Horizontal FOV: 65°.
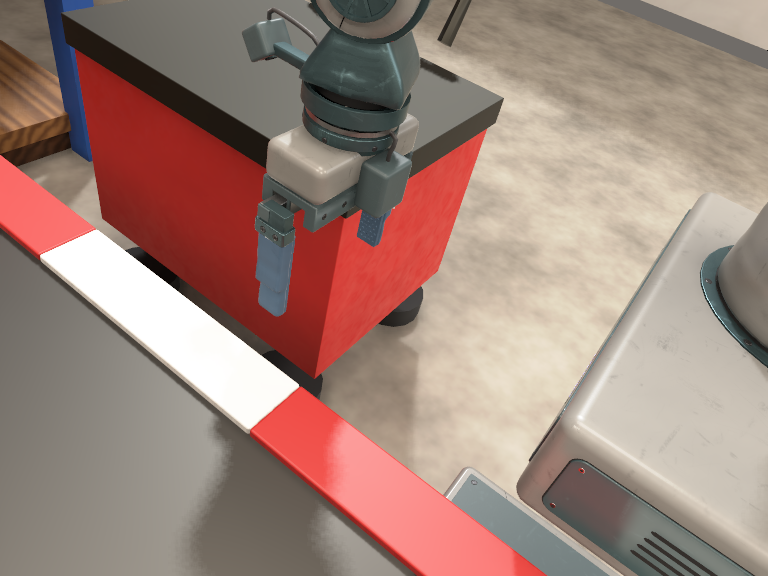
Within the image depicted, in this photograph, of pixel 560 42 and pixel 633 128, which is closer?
pixel 633 128

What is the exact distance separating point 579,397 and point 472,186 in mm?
1985

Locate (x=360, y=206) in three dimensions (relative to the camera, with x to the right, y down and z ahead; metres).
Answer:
(-0.016, -0.055, 0.407)

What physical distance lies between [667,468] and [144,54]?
43.38 inches

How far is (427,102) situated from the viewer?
1173mm

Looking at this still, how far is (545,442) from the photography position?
35.1 centimetres

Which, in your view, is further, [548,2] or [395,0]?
[548,2]

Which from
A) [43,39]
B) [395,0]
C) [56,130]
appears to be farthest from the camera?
[43,39]

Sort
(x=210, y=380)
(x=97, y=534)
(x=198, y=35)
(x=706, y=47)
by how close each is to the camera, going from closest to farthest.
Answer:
(x=97, y=534), (x=210, y=380), (x=198, y=35), (x=706, y=47)

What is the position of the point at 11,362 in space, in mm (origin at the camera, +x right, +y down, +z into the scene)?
(-248, 50, 399)

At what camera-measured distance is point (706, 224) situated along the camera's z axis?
0.50 m

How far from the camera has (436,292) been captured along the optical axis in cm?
180.2

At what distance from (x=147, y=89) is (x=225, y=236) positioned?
30.3 centimetres

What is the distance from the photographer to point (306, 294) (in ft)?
3.72

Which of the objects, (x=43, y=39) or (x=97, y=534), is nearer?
(x=97, y=534)

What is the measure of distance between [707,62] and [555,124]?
6.025 ft

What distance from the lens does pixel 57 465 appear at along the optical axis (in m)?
0.36

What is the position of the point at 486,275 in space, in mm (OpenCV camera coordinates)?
(326, -40, 1905)

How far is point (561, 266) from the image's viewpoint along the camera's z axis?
2015 millimetres

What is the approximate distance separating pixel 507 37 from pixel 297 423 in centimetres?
355.2

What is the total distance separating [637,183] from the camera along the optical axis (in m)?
2.53

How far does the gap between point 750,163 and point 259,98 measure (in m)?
2.72

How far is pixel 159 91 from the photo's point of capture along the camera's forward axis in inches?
42.58
